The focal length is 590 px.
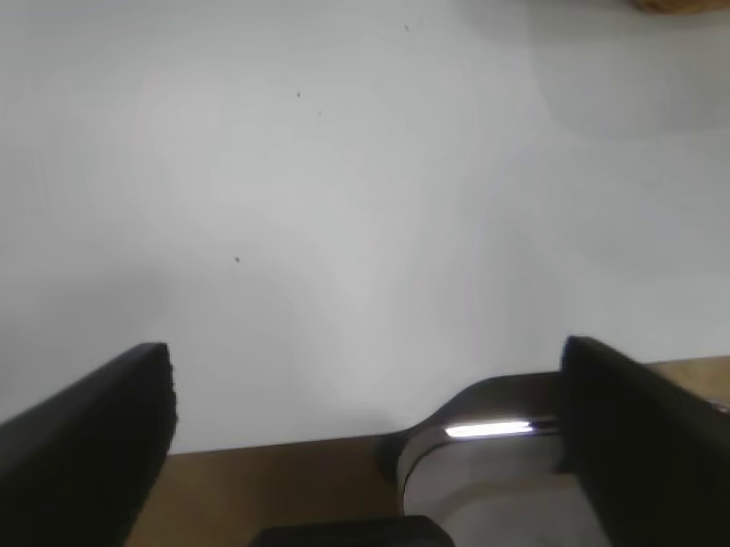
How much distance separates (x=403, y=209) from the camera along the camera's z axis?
30.4cm

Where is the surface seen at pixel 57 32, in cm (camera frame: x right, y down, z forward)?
(-16.4, -11.8, 30.9)

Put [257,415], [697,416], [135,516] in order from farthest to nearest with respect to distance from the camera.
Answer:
[257,415]
[135,516]
[697,416]

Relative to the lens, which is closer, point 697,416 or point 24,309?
point 697,416

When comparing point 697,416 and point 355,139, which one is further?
point 355,139

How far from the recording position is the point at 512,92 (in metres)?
0.316

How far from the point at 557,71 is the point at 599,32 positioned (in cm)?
3.2

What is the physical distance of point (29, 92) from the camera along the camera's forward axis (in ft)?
0.999

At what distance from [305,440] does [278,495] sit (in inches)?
1.11

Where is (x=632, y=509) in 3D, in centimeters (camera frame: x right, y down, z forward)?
(4.2, 4.0, 9.5)

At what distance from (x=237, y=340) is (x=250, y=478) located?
6.6 cm

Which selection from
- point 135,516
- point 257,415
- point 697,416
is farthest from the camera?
point 257,415

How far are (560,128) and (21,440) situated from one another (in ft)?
0.958

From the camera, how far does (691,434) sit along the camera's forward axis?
8.0 cm

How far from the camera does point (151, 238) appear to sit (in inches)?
11.66

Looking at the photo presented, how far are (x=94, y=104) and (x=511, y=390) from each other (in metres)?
0.257

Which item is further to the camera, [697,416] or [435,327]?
[435,327]

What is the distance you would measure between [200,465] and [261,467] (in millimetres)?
30

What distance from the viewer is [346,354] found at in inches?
11.53

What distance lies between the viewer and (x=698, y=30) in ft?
1.059

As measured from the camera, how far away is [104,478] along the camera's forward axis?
0.094 meters

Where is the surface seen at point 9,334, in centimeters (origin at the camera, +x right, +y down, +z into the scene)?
(-17.6, 3.7, 28.8)

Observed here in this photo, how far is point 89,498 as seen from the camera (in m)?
0.089
